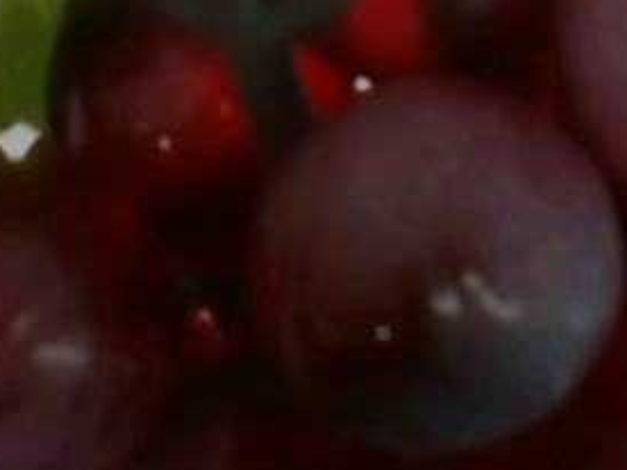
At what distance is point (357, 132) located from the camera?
0.079m

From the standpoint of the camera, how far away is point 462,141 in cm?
7.7

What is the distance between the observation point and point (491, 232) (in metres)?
0.075

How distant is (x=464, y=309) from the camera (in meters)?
0.075

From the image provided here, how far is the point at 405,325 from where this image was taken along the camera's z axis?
75 mm

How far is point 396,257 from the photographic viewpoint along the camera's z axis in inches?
2.96
